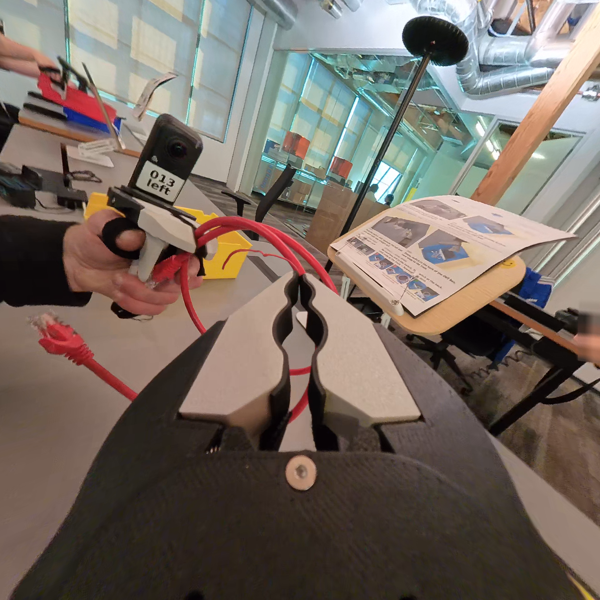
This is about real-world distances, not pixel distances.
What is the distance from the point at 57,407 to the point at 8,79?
16.003 feet

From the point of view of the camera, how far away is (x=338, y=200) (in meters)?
3.553

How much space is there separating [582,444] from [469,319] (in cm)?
147.9

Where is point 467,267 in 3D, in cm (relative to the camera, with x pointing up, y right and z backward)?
(5.8, 30.0, -44.9)

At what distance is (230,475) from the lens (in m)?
0.049

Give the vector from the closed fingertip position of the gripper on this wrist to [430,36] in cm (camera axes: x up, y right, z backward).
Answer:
(150.3, 75.1, -129.7)

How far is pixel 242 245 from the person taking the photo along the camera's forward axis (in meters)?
0.651

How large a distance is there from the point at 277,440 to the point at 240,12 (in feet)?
19.951

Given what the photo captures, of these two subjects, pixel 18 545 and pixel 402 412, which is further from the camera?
pixel 18 545

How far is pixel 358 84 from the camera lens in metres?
4.985

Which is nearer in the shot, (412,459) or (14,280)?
(412,459)

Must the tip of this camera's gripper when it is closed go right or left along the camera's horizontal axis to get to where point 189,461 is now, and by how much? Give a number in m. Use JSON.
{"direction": "left", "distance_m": 0.023}

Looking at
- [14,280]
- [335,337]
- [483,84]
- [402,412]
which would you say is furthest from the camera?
[483,84]

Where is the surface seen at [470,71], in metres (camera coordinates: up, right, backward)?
(2.452, 1.832, -2.700)

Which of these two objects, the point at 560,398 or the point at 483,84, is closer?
the point at 560,398

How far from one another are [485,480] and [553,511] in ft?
1.958

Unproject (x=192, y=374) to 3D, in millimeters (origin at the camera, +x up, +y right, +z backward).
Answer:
(-22, -32, -74)

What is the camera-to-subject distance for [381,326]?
9.5 cm

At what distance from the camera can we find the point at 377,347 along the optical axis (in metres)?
0.084

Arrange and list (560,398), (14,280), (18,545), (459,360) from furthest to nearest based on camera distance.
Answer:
(459,360) > (560,398) > (14,280) > (18,545)

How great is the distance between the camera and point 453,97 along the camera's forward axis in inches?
126.85

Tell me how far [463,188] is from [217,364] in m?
4.550

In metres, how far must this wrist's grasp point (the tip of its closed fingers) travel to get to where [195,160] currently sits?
0.213

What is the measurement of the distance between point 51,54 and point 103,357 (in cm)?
516.6

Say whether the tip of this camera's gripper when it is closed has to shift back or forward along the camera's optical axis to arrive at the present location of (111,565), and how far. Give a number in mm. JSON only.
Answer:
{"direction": "back", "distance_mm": 114}

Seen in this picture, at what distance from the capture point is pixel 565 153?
9.325ft

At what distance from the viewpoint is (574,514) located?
1.379 ft
